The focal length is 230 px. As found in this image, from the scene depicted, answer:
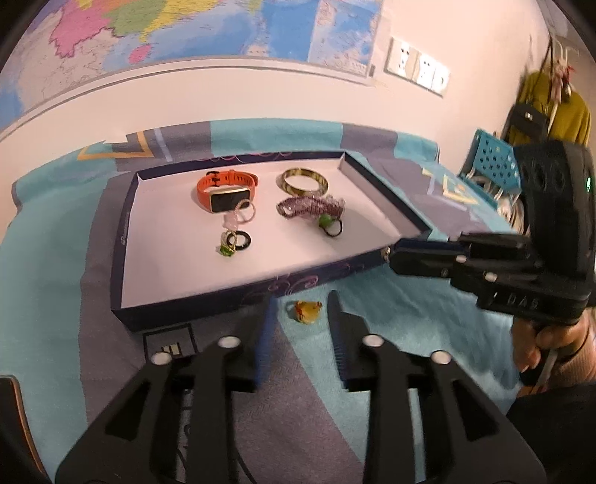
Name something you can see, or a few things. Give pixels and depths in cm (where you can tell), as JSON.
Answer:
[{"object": "yellow pendant", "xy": [306, 311], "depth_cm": 16.1}, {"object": "blue cloth", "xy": [52, 283]}]

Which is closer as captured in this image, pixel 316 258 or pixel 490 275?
pixel 490 275

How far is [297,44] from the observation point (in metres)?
0.28

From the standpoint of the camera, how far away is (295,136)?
38.6 cm

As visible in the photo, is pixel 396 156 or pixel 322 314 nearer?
pixel 322 314

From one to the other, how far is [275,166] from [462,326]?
0.29 meters

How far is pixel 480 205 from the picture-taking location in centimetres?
38.8

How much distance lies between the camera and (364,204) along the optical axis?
0.945 ft

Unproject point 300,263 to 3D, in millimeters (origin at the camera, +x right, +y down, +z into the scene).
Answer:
(1, 20, 200)

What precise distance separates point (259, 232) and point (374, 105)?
0.41 meters

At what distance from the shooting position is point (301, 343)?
150 millimetres

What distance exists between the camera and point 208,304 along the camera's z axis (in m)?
0.14

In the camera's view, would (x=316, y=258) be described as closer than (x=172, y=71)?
Yes

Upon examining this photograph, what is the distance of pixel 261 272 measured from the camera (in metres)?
0.19

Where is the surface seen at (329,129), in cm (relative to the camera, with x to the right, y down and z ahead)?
(5.7, -21.4, 40.6)

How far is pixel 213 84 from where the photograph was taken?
280mm

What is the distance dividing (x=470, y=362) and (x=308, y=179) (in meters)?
0.29

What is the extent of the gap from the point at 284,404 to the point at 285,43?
0.45 meters
